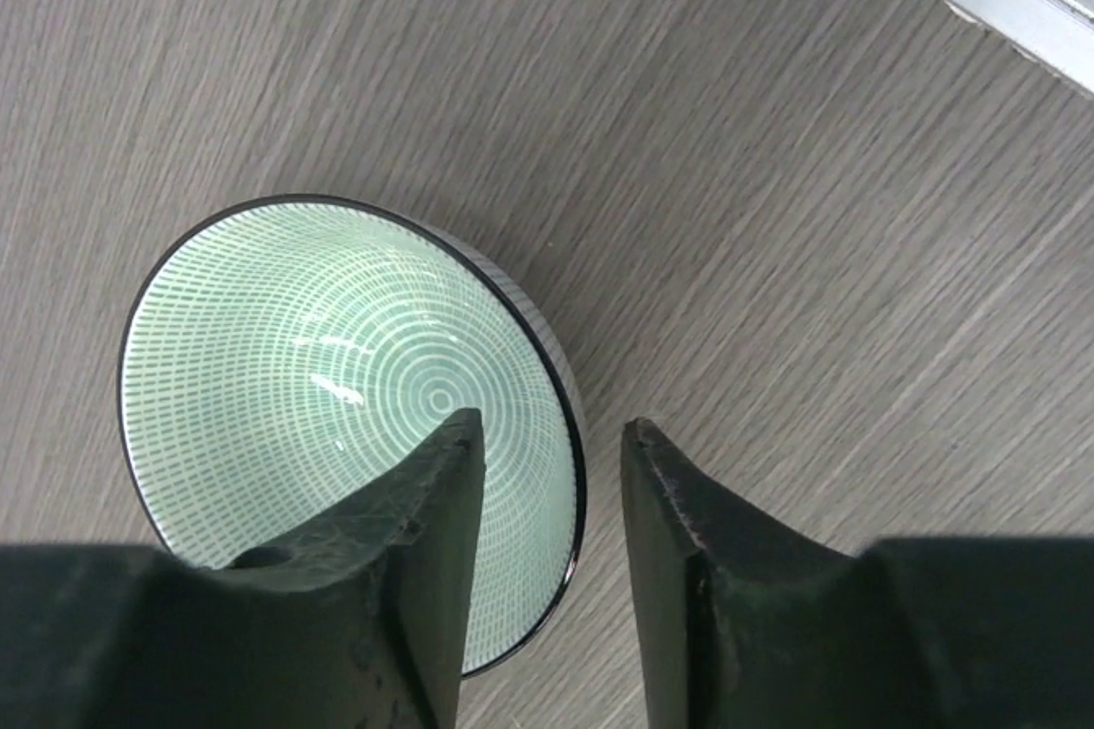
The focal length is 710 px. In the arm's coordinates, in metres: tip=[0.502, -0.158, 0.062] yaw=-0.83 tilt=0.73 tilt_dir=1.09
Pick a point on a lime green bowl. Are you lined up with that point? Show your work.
Lime green bowl: at (326, 326)
Spot straight below the gripper: (602, 382)
Offset right in the picture ≈ -0.067 m
Offset up in the picture ≈ 0.017 m
Picture right, in the arm's axes = (cos(yaw), sin(yaw)) = (cos(-0.83), sin(-0.83)) = (0.675, -0.738)
Picture up, in the arm's axes = (-sin(yaw), cos(yaw)) = (0.738, 0.675)
Move = offset right * picture right + offset up * picture up = -0.067 * (0.675, -0.738) + 0.017 * (0.738, 0.675) = (-0.033, 0.061) m
New position = tip + move = (0.502, -0.158) + (-0.033, 0.061) = (0.469, -0.097) m
Length of the move = sqrt((-0.033)^2 + 0.061^2) = 0.069 m
Lined up (within 0.02 m)? 0.069 >= 0.02, so no
